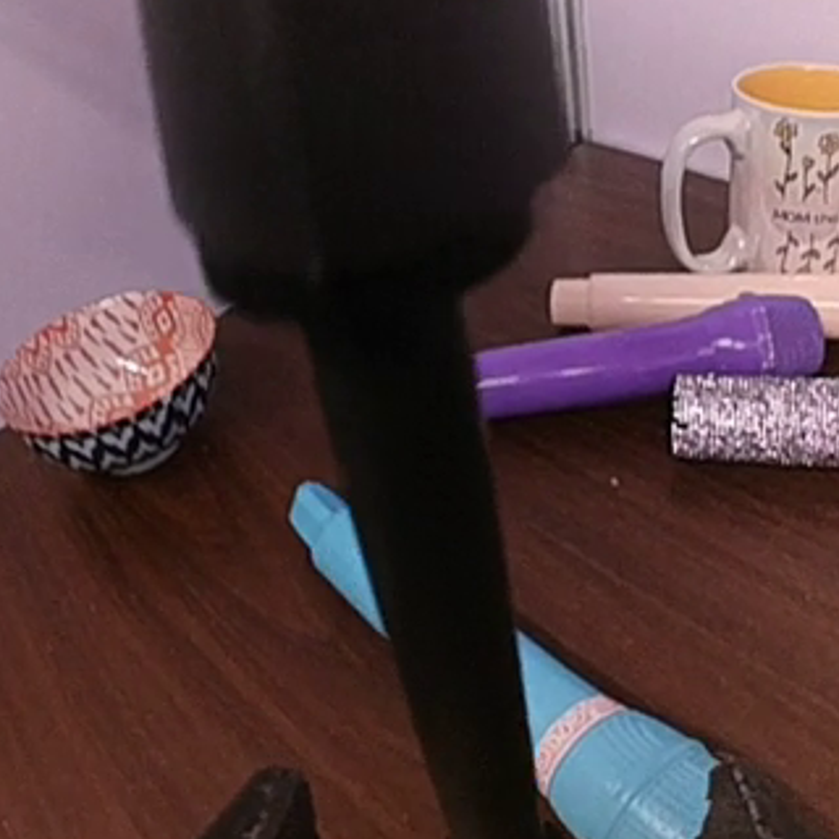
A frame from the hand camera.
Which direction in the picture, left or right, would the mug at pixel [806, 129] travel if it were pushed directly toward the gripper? left
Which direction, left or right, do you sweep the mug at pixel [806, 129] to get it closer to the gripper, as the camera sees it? left
